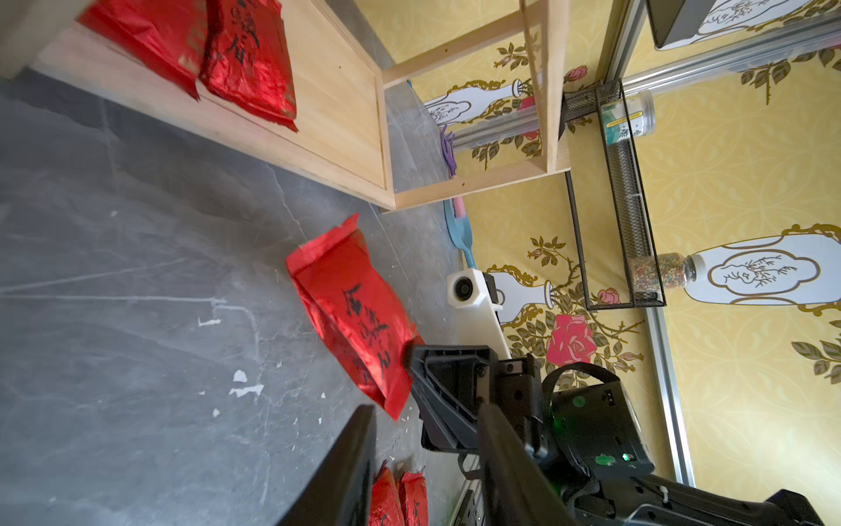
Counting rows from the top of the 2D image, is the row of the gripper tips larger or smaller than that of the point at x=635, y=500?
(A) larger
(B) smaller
(B) smaller
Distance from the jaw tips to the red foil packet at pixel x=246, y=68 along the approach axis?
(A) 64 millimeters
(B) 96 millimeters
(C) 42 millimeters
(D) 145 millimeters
(D) 145 millimeters
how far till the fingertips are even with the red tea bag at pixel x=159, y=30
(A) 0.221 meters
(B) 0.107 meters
(B) 0.107 meters
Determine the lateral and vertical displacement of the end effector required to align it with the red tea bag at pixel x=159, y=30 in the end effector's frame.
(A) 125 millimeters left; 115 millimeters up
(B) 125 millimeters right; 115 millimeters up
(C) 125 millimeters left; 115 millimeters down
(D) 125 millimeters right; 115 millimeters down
(A) 125 millimeters left; 115 millimeters up
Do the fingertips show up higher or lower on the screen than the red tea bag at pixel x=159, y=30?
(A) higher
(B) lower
(B) lower
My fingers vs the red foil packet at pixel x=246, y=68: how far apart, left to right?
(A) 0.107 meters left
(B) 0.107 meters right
(A) 0.107 meters left
